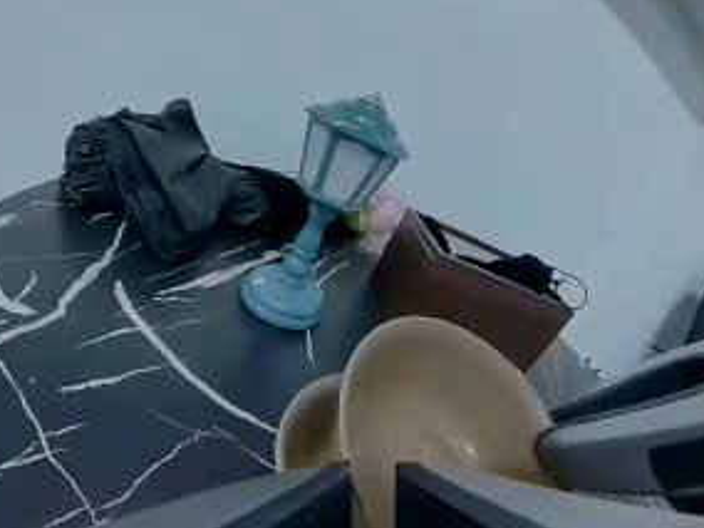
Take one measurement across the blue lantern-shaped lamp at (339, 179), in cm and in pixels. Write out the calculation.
Physical size ≈ 18.9 cm
Edge pixels: (285, 326), (371, 96)
Size in pixels = √((371 - 285)² + (326 - 96)²) = 246 px
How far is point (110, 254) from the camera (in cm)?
27.1
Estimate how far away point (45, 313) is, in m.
0.195
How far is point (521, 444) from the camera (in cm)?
15.9
